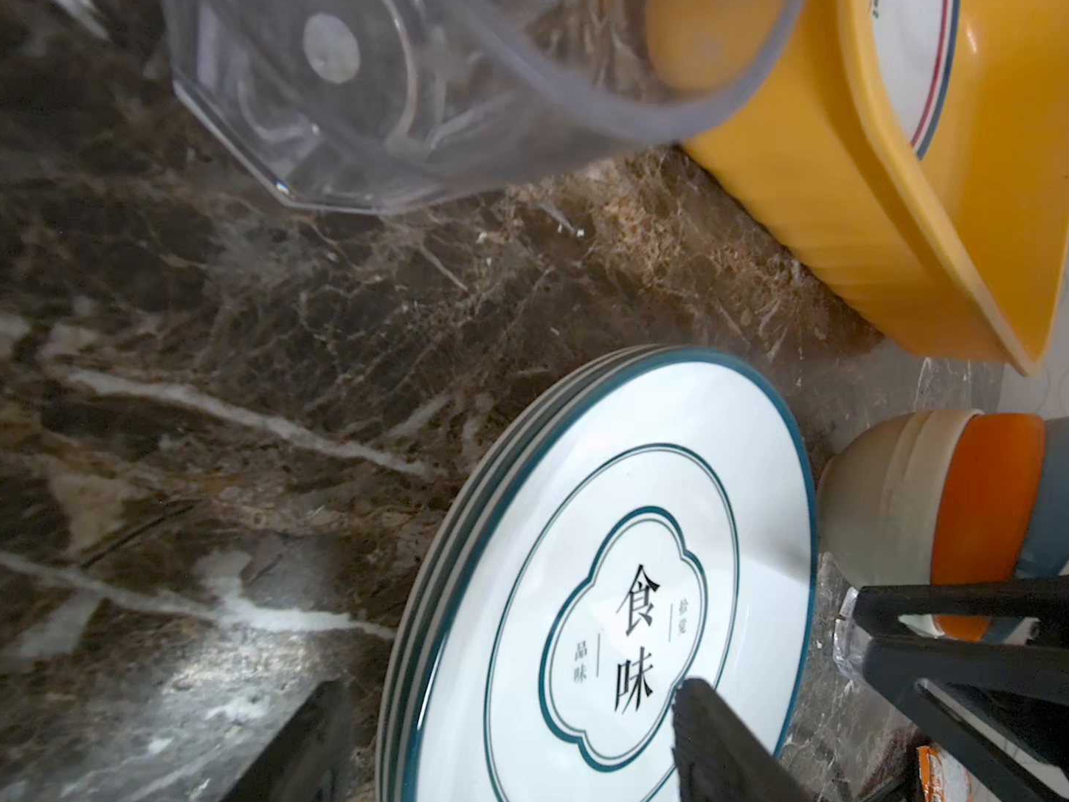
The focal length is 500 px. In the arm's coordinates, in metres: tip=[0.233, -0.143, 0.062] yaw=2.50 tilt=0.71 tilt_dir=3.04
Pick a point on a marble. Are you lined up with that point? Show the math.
Marble: at (164, 398)
Where the gripper would land if lowered vertically: (449, 662)
Offset right in the image: about -0.046 m
Offset up in the image: about 0.055 m
Image right, in the arm's axes = (cos(yaw), sin(yaw)) = (cos(2.50), sin(2.50)) = (-0.801, 0.598)
Image up, in the arm's axes = (-sin(yaw), cos(yaw)) = (-0.598, -0.801)
Move = offset right * image right + offset up * image up = -0.046 * (-0.801, 0.598) + 0.055 * (-0.598, -0.801) = (0.004, -0.072) m
New position = tip + move = (0.233, -0.143) + (0.004, -0.072) = (0.237, -0.215) m
Distance to move = sqrt(0.004^2 + (-0.072)^2) = 0.072 m
Lined up (within 0.02 m)? 0.072 >= 0.02, so no
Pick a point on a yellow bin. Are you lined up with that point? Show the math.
Yellow bin: at (902, 152)
Where the gripper would land if lowered vertically: (449, 662)
Offset right in the image: about 0.120 m
Offset up in the image: about 0.116 m
Image right, in the arm's axes = (cos(yaw), sin(yaw)) = (cos(2.50), sin(2.50)) = (-0.801, 0.598)
Image up, in the arm's axes = (-sin(yaw), cos(yaw)) = (-0.598, -0.801)
Move = offset right * image right + offset up * image up = 0.120 * (-0.801, 0.598) + 0.116 * (-0.598, -0.801) = (-0.165, -0.021) m
New position = tip + move = (0.233, -0.143) + (-0.165, -0.021) = (0.068, -0.164) m
Distance to move = sqrt((-0.165)^2 + (-0.021)^2) = 0.166 m
Lined up (within 0.02 m)? 0.166 >= 0.02, so no
